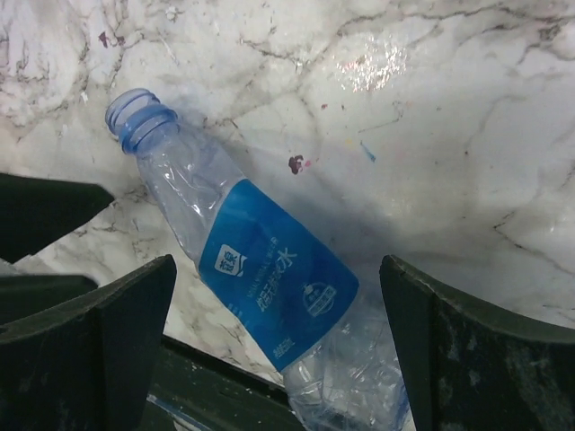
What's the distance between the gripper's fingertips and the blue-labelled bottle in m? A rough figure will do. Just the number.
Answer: 0.01
